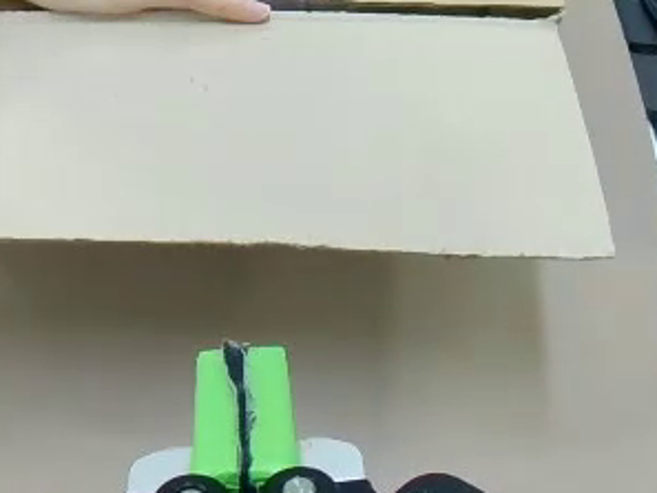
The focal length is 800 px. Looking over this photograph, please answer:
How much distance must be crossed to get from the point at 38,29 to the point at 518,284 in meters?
0.273

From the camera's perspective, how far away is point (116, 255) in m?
0.406

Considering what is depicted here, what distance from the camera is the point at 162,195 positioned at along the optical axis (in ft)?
1.001

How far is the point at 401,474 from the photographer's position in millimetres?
371

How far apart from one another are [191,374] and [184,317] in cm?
3.0

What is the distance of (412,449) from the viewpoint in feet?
1.231

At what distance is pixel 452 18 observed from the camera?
362mm

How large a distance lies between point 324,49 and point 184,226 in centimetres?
10.6

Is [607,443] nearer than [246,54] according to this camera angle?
No

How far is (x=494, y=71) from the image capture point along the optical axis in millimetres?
348

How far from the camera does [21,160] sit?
308 millimetres

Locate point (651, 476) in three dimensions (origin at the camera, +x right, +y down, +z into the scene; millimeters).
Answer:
(166, 117, 376)

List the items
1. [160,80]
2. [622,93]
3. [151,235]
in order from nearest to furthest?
1. [151,235]
2. [160,80]
3. [622,93]

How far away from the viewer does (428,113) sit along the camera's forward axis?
13.13 inches

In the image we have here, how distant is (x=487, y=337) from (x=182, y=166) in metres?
0.184

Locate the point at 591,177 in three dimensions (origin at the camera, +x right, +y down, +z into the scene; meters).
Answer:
(0.110, -0.026, 0.322)

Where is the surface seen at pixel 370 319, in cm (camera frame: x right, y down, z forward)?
(2.2, 3.7, 40.3)

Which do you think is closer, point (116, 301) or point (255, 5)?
point (255, 5)

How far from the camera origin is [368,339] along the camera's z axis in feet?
1.307

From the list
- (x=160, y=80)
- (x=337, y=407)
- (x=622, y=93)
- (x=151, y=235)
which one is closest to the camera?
(x=151, y=235)

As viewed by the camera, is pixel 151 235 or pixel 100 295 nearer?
pixel 151 235

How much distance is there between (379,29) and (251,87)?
6.8cm

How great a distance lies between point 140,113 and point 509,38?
0.173 metres
